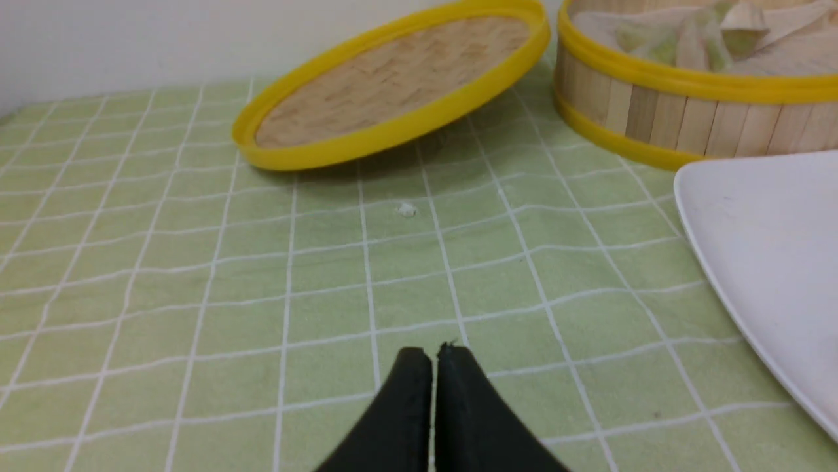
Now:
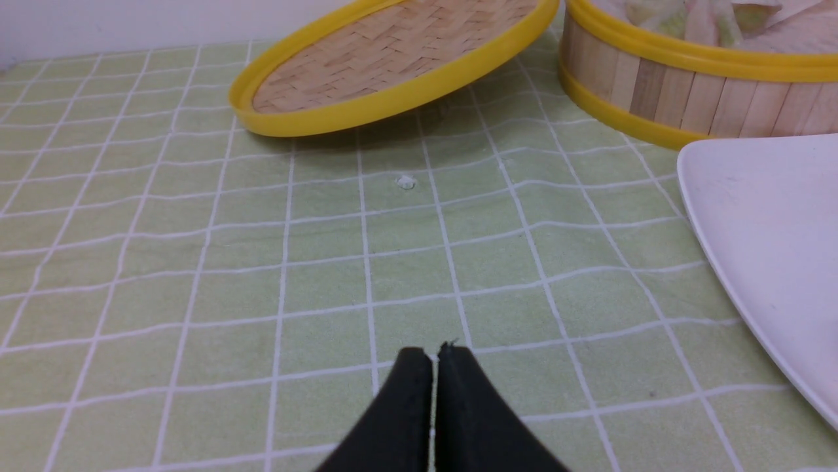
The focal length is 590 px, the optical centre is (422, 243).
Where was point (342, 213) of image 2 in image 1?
[345, 242]
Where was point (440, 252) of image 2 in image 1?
[442, 278]
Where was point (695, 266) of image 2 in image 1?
[696, 285]
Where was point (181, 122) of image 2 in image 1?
[185, 159]
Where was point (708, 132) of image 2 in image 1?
[704, 153]
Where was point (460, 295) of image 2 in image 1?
[462, 320]
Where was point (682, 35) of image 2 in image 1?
[673, 61]
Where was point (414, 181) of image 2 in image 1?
[414, 209]
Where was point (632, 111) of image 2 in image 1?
[628, 135]
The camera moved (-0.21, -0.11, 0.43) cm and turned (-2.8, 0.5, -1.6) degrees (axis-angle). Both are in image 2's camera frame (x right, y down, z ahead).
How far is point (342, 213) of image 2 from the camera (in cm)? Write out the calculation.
Match in image 1: (345, 242)
Lens distortion: small
Without the rotation = (345, 242) rotated by (2.8, -0.5, 1.6) degrees = (340, 211)
Parallax in x = 340 - 342 = -2 px, too small to triangulate
Estimated depth ~ 37.5 cm
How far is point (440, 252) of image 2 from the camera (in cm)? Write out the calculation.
Match in image 1: (442, 278)
Lens distortion: small
Without the rotation = (442, 278) rotated by (2.8, -0.5, 1.6) degrees = (436, 250)
Parallax in x = 436 - 440 = -4 px, too small to triangulate
Estimated depth ~ 34.3 cm
